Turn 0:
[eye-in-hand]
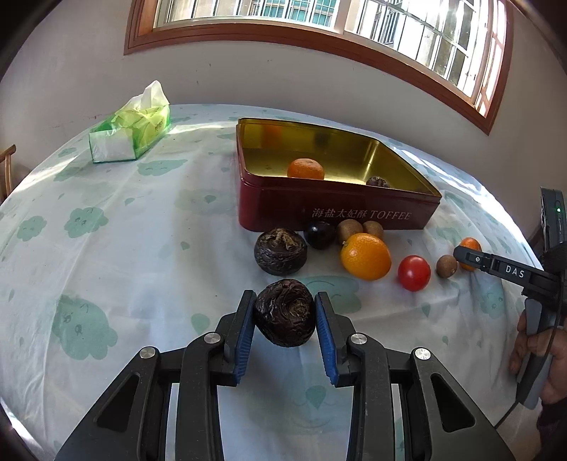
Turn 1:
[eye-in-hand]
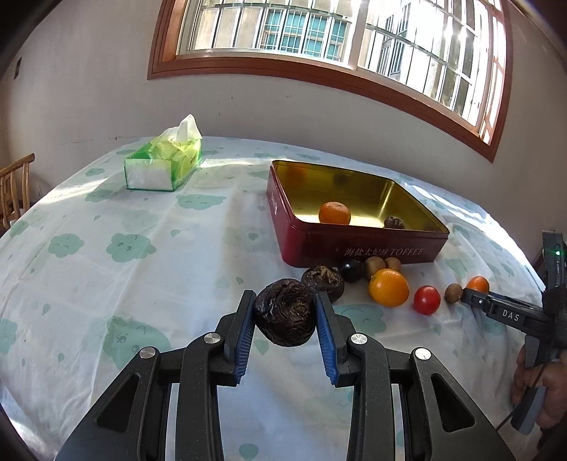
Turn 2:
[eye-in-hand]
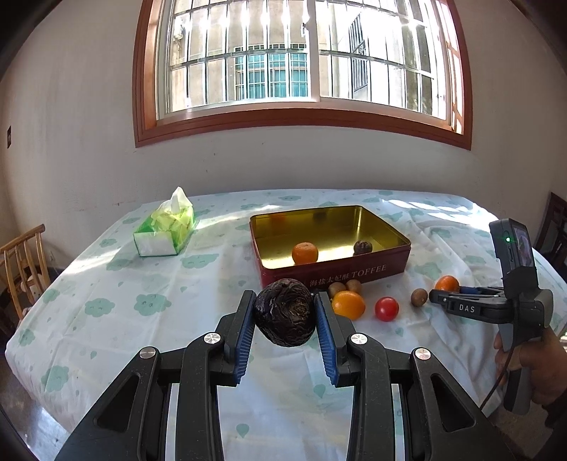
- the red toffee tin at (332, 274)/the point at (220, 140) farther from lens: The point at (220, 140)
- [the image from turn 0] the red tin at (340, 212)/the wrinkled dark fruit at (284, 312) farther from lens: The red tin
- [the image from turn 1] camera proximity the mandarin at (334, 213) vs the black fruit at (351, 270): The black fruit
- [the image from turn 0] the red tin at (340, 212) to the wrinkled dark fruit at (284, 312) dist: 11.5 centimeters
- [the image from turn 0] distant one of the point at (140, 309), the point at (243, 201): The point at (243, 201)
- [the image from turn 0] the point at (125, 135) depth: 21.3 centimeters
